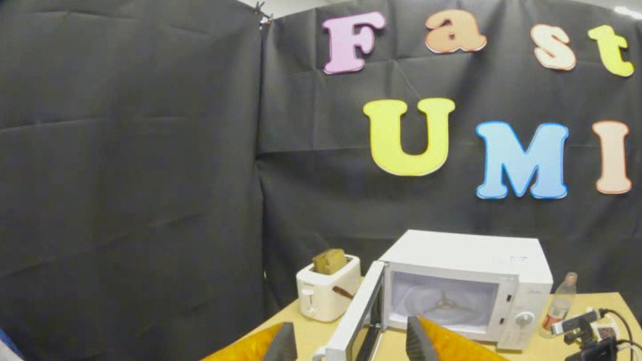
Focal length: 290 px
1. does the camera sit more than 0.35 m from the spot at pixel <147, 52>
Yep.
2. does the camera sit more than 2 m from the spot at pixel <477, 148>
Nope.
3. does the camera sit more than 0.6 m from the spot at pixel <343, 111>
Yep.
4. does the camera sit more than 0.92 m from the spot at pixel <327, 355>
Nope.
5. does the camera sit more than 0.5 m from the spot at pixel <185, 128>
Yep.
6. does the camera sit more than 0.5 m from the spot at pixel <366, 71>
Yep.
